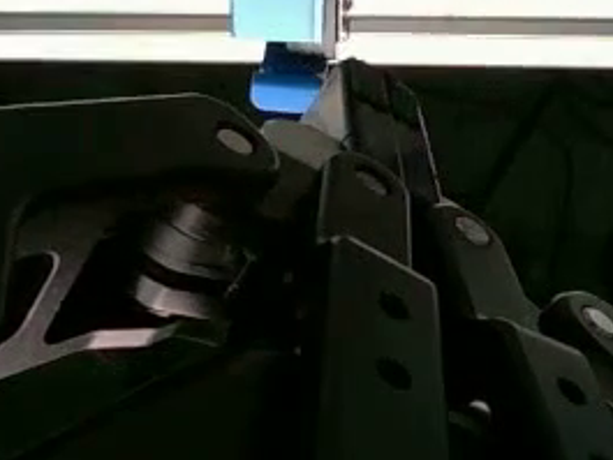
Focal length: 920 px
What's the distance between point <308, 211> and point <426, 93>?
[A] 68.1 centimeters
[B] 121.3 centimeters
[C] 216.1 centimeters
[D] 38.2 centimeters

[B]

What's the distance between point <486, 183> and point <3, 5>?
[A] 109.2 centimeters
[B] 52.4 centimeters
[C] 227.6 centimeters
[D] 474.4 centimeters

[A]

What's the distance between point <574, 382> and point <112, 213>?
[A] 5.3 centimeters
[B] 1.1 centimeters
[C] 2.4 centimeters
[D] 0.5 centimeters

[A]

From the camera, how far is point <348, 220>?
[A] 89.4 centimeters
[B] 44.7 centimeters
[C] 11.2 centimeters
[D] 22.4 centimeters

[C]

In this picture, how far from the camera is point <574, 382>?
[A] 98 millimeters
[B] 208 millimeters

[A]

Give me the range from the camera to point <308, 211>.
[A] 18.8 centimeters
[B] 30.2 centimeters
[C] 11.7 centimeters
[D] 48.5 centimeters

[C]

